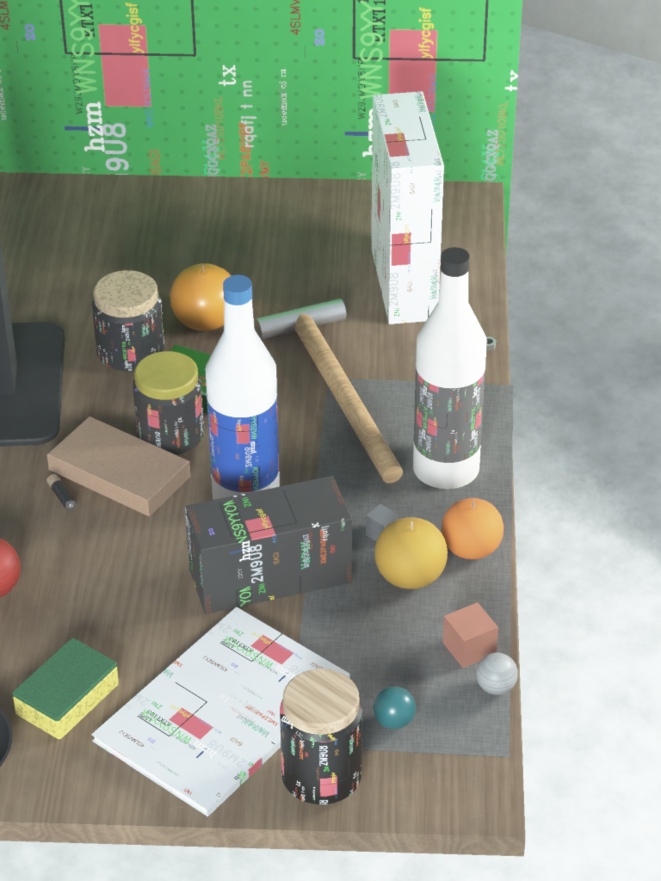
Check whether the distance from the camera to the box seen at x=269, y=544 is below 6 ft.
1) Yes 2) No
2) No
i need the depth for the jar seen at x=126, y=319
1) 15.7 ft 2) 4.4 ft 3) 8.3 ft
3) 8.3 ft
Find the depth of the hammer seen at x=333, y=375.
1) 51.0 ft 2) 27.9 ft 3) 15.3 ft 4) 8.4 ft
4) 8.4 ft
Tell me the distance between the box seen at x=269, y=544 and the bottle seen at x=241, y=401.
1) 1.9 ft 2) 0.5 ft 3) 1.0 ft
2) 0.5 ft
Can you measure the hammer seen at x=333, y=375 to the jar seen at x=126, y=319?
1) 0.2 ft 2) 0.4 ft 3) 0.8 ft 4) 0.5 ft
3) 0.8 ft
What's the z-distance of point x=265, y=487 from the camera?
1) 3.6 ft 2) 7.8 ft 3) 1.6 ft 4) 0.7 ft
2) 7.8 ft
